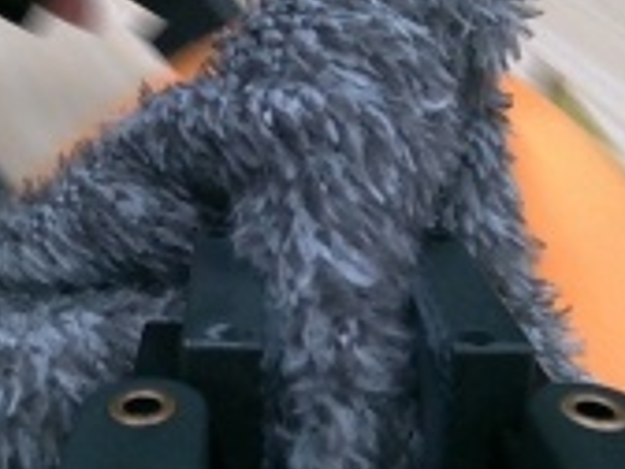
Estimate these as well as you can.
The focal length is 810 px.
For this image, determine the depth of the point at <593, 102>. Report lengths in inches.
14.2 in
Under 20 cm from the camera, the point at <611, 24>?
nope
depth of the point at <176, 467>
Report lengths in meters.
0.061 m
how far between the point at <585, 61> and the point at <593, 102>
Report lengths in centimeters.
3.2 cm
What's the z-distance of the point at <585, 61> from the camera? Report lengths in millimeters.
383 mm
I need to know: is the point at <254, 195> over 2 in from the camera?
yep
